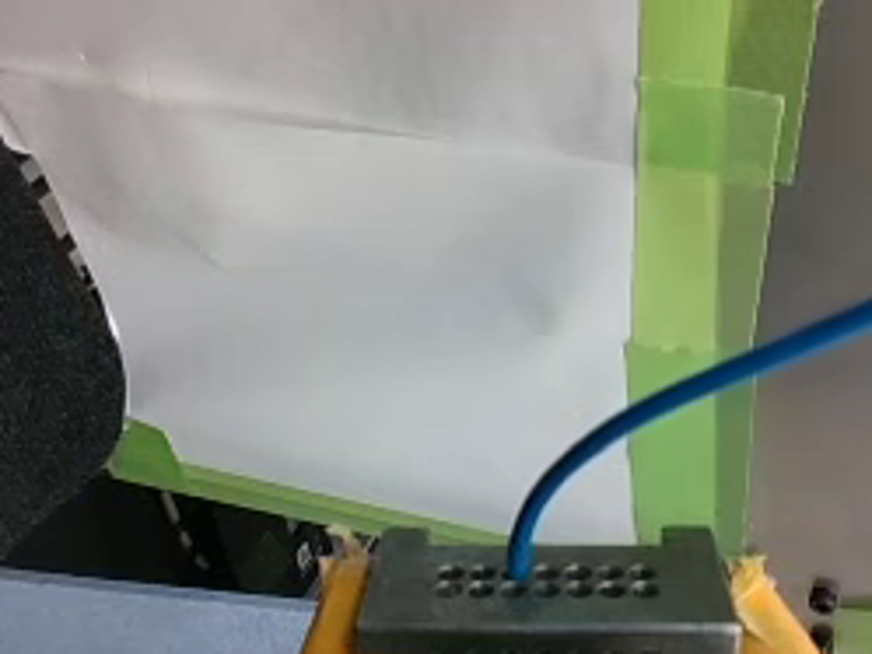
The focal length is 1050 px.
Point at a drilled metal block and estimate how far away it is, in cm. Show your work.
Position in the image: (607, 634)
Endpoints: (358, 620), (733, 616)
Size in the image = sqrt((733 - 358)**2 + (620 - 616)**2) = 375 px
Real size ~ 4.3 cm
Distance from the camera = focal length * real size / size in the image = 1050 * 4.3 / 375 = 12.0 cm
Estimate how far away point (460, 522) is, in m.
0.464
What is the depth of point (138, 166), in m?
0.400
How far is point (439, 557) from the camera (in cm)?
13.5
